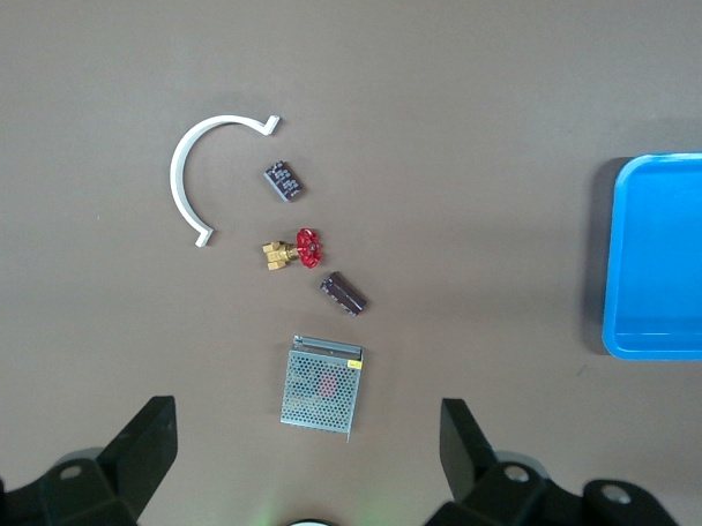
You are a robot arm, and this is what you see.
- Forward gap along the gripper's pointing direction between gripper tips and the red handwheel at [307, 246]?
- 0.405 m
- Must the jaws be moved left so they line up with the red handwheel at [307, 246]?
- Yes
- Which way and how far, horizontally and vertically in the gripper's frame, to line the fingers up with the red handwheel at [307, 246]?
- Left: 0.026 m, up: 0.037 m
